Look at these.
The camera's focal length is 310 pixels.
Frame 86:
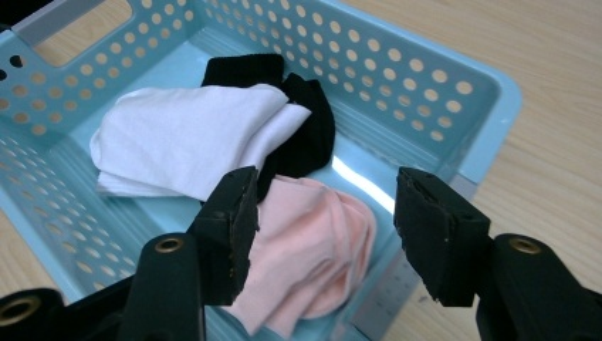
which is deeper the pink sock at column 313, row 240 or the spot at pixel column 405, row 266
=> pink sock at column 313, row 240
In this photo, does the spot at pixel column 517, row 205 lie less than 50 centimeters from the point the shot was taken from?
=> Yep.
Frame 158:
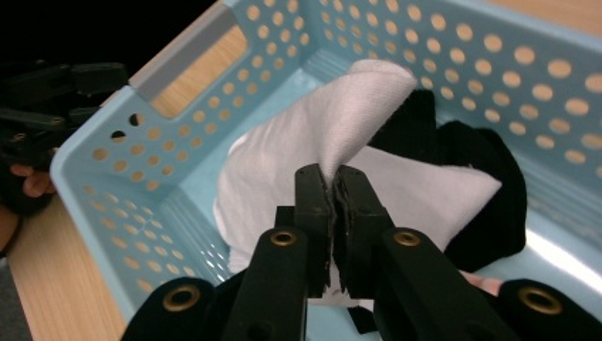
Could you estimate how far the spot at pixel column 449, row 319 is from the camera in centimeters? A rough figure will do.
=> 5
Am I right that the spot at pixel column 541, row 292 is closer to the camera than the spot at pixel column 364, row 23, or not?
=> Yep.
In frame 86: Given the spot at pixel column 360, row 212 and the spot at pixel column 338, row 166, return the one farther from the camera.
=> spot at pixel column 338, row 166
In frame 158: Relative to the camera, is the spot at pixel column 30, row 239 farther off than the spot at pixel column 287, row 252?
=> Yep.
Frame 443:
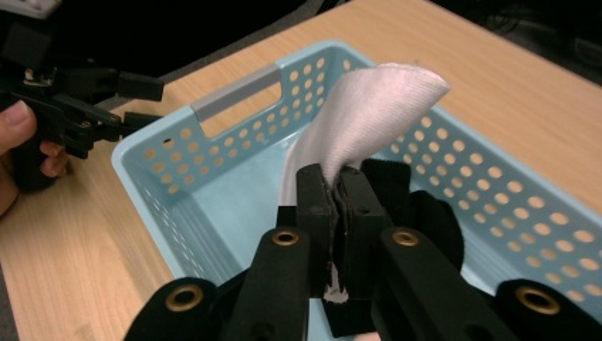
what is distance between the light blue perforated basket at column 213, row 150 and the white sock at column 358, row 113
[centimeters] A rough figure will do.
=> 19
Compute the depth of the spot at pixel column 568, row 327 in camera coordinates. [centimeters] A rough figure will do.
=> 5
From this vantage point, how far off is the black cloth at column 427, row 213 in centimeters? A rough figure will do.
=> 24
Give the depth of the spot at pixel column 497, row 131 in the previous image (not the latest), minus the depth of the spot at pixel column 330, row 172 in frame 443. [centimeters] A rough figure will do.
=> 9
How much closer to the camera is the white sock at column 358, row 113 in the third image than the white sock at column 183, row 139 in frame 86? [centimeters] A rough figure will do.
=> 11
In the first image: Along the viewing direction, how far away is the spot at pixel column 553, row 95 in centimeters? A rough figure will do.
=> 25
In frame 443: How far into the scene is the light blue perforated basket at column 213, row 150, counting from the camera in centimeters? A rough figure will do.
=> 26
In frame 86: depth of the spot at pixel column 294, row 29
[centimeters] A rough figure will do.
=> 23
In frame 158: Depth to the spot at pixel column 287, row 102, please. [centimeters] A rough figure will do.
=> 25
